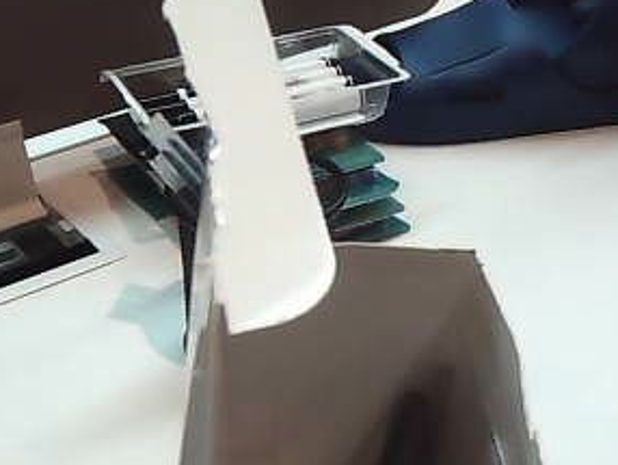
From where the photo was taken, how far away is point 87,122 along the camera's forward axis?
76.3cm

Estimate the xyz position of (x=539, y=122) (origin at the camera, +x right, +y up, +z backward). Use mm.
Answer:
(164, 78, -740)

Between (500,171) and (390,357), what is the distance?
0.408 m

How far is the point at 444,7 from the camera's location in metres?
0.961

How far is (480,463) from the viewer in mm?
270

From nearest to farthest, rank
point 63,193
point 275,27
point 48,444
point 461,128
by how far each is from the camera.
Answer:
1. point 48,444
2. point 63,193
3. point 461,128
4. point 275,27

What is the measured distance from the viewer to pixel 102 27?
70.0 centimetres

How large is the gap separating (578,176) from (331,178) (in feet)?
0.607

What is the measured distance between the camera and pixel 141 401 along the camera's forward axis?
0.498 metres

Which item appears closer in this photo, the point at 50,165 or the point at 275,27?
the point at 50,165

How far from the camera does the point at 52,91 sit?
69.7 cm

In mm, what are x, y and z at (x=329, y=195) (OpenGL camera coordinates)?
(12, 22, -613)

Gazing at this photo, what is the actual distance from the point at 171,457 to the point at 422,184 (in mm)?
300

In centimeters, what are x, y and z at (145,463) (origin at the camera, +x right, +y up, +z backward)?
(-7.8, -11.2, -46.2)

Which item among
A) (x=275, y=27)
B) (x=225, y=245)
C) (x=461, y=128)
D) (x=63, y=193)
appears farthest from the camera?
(x=275, y=27)

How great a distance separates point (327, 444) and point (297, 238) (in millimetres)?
181

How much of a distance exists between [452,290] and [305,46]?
0.415m

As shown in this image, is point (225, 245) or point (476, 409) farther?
point (476, 409)

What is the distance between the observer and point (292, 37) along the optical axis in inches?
27.03

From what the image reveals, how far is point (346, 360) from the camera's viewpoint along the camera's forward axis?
0.316 m

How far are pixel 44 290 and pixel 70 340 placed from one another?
0.180 ft

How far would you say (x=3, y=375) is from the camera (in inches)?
20.28
